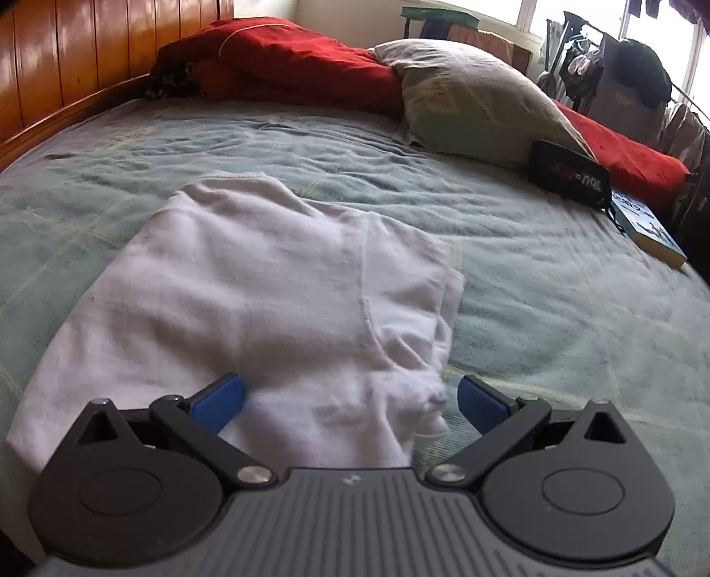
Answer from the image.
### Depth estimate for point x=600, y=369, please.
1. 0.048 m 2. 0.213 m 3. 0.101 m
2.

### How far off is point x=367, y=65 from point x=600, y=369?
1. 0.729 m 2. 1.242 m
1.

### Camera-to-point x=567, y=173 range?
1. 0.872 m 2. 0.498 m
2.

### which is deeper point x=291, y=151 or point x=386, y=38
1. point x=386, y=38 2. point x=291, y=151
1.

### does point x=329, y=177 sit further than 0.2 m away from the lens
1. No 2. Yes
2.

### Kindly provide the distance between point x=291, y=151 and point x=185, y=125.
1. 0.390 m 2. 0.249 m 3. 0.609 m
2.

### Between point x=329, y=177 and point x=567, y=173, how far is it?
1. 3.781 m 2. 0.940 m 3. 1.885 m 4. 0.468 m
4.

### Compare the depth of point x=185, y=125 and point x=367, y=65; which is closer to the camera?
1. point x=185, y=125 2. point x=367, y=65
1.

